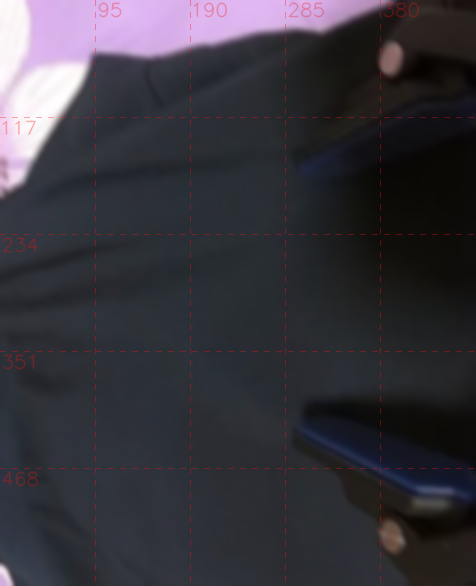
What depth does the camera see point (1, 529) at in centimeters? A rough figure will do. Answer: I'd say 24cm.
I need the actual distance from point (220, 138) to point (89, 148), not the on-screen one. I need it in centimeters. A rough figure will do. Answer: 6cm
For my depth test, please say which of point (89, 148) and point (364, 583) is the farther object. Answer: That's point (89, 148).
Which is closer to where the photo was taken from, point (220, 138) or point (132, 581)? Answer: Should be point (220, 138).
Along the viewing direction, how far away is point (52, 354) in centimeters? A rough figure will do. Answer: Close to 19cm.
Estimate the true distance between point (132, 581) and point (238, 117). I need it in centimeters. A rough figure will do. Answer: 21cm or so.
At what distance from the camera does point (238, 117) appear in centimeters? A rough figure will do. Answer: Depth: 12cm.
